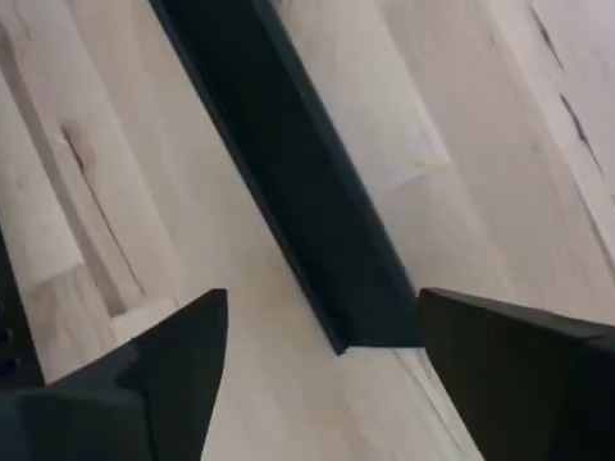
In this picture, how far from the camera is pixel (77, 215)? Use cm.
It's 19.5 cm away.

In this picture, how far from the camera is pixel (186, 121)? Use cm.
The camera is 19.3 cm from pixel (186, 121).

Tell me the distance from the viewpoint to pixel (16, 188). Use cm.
Somewhere near 19.6 cm.

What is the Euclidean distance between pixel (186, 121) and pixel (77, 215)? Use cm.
Just about 7.1 cm.

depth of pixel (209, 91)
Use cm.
It's about 19.3 cm away.

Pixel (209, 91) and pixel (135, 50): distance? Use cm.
Looks like 4.2 cm.

